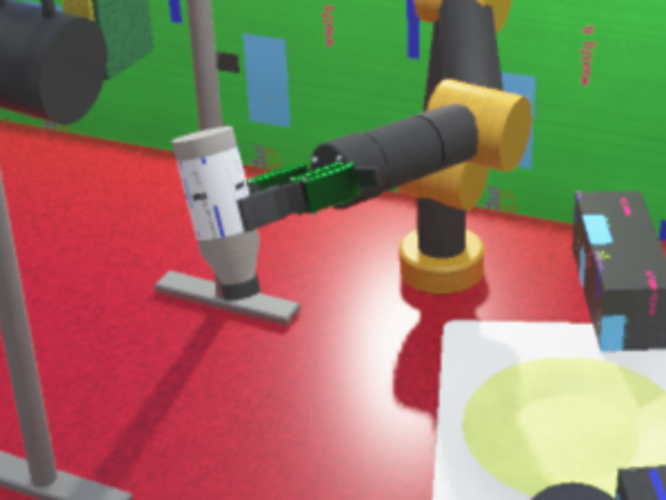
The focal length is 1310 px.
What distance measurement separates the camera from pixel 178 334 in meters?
1.36

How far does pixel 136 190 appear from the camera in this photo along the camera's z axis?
162.0cm

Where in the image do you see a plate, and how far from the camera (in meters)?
(571,423), 1.212 meters

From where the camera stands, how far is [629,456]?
3.838 feet

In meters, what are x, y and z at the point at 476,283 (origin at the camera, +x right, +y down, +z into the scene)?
(0.154, 0.036, 1.412)

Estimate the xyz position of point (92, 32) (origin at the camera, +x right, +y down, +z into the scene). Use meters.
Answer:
(-0.185, -0.167, 1.021)

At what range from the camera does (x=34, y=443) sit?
1140 millimetres

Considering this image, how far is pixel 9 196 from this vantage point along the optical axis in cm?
161.8

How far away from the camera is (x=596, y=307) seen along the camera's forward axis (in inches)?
51.84

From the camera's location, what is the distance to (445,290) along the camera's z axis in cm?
139.7

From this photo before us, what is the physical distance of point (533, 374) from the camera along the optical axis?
1.26 metres
